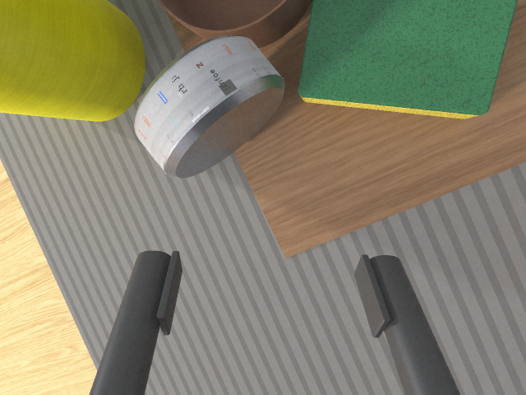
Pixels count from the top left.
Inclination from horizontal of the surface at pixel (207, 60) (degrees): 30 degrees
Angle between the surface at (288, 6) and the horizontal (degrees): 89 degrees
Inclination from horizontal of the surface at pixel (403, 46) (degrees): 0 degrees
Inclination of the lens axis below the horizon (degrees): 74 degrees
